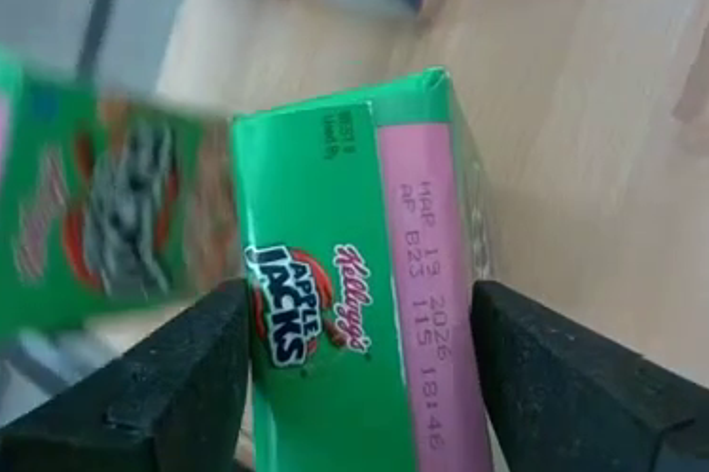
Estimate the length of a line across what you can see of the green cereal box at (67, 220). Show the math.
Real size ≈ 6.7 cm
Edge pixels: (44, 329), (95, 96)
Apparent size = √((95 - 44)² + (329 - 96)²) = 239 px
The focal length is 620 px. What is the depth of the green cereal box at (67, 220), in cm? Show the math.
Distance = focal length × real size / apparent size = 620 × 6.7 / 239 = 17.4 cm
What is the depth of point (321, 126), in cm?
10.3
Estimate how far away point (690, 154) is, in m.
0.31
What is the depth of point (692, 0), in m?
0.19
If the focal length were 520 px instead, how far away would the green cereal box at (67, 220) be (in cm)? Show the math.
Distance = focal length × real size / apparent size = 520 × 6.7 / 239 = 14.6 cm
